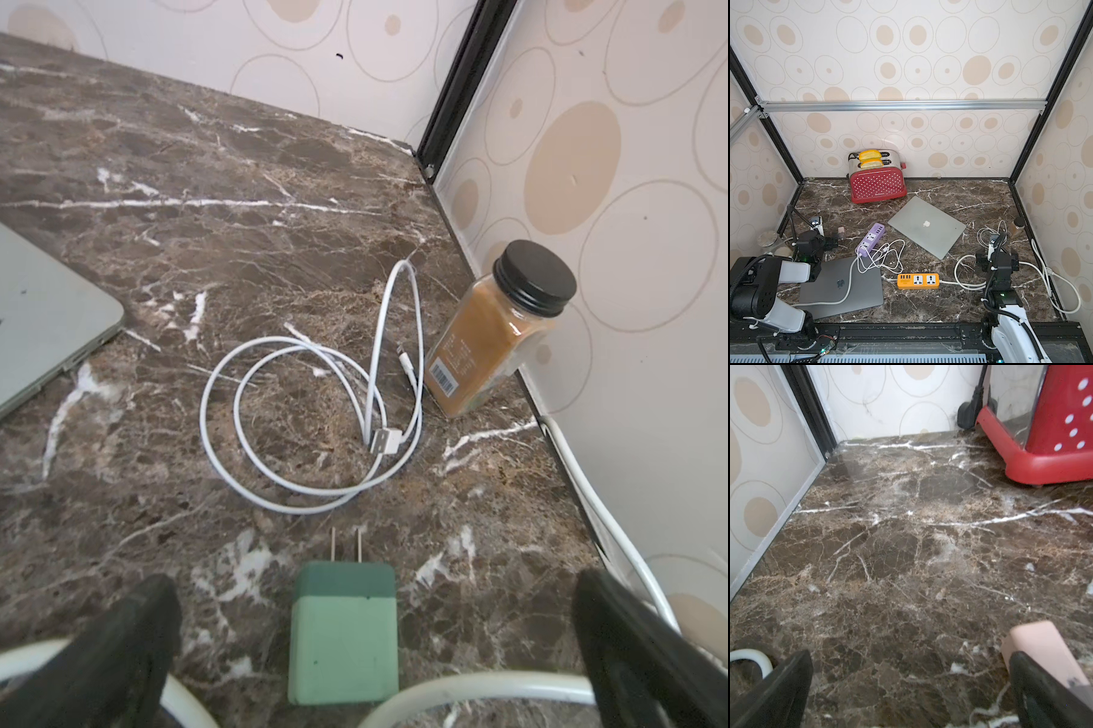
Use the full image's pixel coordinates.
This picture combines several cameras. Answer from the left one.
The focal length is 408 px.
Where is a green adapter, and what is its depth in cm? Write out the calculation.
Location: (343, 644)
Endpoints: (290, 633), (397, 633)
Size in pixels = 397 - 290 = 107 px
Real size ≈ 4.3 cm
Depth = focal length · real size / size in pixels = 408 · 4.3 / 107 = 16.4 cm
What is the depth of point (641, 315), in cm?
30.6
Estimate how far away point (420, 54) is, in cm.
47.9
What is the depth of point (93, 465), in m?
0.186
